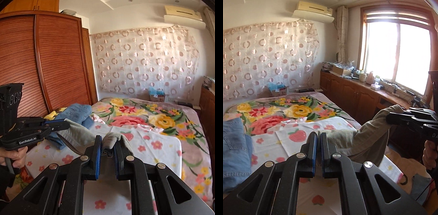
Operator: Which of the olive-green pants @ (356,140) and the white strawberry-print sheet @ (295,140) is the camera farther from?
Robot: The white strawberry-print sheet, I'd say.
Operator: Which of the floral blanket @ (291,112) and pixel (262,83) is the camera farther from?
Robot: Pixel (262,83), I'd say.
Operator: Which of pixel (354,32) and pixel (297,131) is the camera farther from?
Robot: Pixel (354,32), I'd say.
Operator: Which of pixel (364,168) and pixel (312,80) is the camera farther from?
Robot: Pixel (312,80), I'd say.
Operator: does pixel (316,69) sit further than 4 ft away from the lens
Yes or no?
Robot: yes
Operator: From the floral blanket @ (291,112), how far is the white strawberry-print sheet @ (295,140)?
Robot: My estimate is 2.4 ft.
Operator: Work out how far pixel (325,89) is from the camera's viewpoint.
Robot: Somewhere near 7.9 ft.
